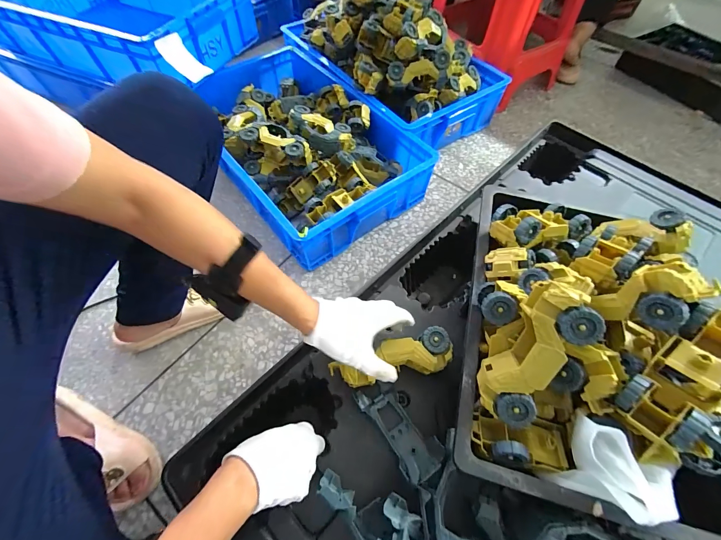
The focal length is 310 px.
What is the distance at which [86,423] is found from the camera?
1.571ft

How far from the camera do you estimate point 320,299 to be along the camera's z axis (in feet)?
1.260

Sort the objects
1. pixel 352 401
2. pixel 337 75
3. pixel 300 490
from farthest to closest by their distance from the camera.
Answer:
1. pixel 337 75
2. pixel 352 401
3. pixel 300 490

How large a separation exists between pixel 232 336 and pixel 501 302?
50.3cm

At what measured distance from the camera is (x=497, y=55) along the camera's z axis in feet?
2.917

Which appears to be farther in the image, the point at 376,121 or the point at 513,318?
the point at 376,121

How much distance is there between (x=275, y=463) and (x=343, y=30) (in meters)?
0.924

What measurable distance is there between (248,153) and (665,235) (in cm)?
77.0

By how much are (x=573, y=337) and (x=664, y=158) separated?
0.964m

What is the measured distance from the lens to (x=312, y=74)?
90.4 cm

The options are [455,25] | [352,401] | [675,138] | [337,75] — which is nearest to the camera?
[352,401]

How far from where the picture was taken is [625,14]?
50.63 inches

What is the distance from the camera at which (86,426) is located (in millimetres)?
477

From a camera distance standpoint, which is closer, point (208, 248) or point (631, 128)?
point (208, 248)

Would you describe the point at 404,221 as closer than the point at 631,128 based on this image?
Yes

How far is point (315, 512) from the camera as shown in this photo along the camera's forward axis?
392 mm

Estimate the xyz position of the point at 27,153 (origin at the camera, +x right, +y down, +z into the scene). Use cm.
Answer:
(-21.5, -7.5, 20.2)

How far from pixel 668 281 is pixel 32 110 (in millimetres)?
555

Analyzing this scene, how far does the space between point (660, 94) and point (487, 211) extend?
1080 millimetres

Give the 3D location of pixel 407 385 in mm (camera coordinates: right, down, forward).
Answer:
(70, 172, 465)

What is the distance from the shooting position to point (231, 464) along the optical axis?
32.6cm

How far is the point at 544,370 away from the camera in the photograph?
32.2 cm

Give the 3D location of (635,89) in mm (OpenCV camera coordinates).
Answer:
(917, -602, 1044)
